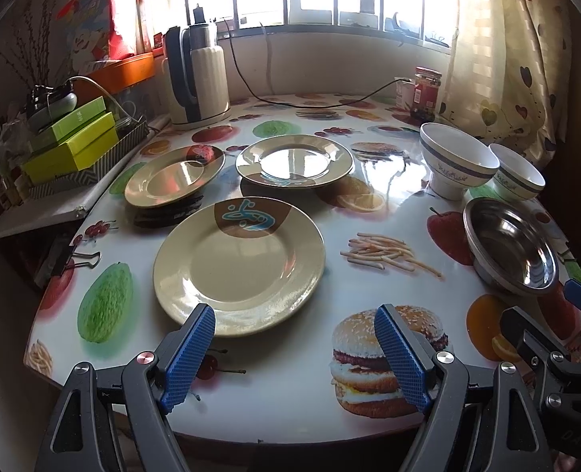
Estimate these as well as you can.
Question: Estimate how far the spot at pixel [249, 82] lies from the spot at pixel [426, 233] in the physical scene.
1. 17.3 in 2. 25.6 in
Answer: 2

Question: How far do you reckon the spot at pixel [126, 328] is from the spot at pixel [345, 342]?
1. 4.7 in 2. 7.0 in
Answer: 2

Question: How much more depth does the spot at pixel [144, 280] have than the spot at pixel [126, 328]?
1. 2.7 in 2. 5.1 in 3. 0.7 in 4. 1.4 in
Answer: 4

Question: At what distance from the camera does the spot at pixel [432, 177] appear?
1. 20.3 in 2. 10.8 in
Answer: 2

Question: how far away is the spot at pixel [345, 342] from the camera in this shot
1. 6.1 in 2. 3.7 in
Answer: 1

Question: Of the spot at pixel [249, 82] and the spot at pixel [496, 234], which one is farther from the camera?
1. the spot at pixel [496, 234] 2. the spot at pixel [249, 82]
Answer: 2

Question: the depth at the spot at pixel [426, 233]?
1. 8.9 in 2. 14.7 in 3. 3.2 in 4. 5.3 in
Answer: 1

